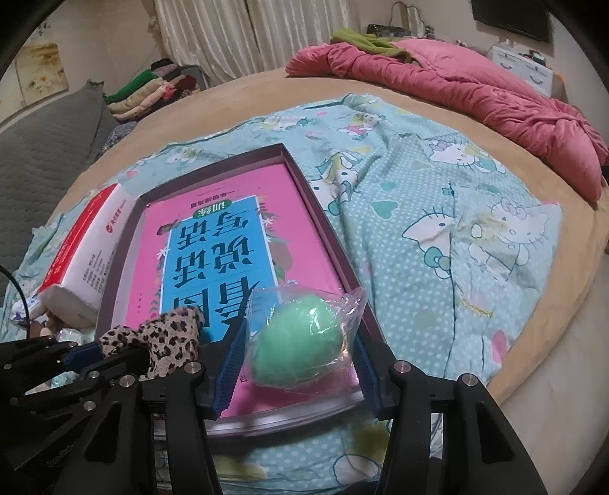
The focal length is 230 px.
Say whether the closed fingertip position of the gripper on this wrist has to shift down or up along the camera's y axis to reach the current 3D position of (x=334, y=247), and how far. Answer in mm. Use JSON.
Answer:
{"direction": "up", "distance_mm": 47}

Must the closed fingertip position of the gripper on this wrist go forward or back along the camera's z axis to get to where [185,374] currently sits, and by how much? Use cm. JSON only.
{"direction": "back", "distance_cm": 6.1}

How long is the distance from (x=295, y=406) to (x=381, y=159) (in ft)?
0.932

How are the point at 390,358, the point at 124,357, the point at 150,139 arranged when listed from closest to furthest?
the point at 390,358, the point at 124,357, the point at 150,139

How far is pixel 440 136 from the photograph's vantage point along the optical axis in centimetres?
28.3

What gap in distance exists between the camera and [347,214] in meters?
0.208

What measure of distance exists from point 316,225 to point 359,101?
0.381 metres

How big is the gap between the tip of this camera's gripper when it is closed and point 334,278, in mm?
60

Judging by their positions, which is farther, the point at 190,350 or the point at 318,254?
the point at 318,254

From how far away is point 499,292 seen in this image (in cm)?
13.9

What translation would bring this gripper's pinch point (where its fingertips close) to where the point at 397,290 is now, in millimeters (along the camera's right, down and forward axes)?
(71, -14, 33)

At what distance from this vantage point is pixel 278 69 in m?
1.209

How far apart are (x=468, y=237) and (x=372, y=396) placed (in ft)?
0.595

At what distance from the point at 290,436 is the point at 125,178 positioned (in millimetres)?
620

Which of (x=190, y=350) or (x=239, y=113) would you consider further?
(x=239, y=113)

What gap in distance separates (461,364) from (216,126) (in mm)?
643

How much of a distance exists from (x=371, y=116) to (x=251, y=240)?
0.315 m

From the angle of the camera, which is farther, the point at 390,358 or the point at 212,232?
the point at 212,232

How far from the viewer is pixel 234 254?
0.209 meters

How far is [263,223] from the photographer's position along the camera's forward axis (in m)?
0.229

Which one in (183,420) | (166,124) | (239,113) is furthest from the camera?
(166,124)

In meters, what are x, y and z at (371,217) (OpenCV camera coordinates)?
(0.066, -0.039, 0.207)

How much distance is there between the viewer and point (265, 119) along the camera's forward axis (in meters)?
0.453

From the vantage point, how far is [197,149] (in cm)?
40.1

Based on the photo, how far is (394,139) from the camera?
27.2cm

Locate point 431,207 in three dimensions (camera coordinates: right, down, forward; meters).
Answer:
(0.132, -0.053, 0.205)

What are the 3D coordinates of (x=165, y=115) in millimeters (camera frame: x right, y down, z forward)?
(-688, -741, 889)
